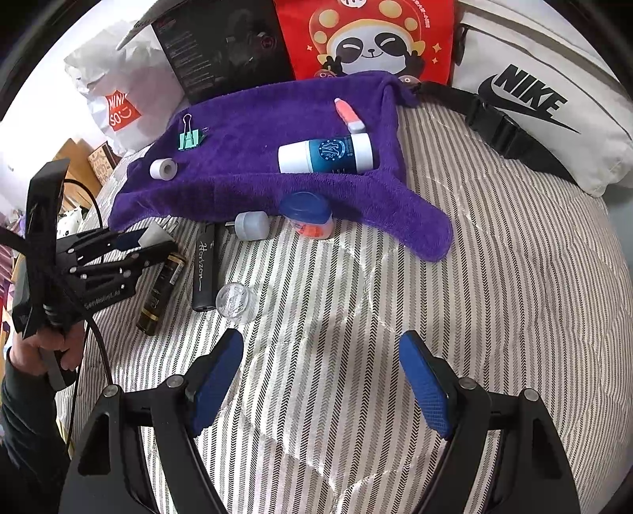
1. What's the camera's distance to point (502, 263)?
Roughly 14.8 cm
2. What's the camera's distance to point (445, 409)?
Roughly 5.9 cm
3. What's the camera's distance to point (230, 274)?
Roughly 18.4 cm
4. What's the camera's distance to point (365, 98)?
Roughly 24.5 cm
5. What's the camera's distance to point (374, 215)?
Roughly 16.6 cm
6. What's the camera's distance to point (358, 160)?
Roughly 17.5 cm
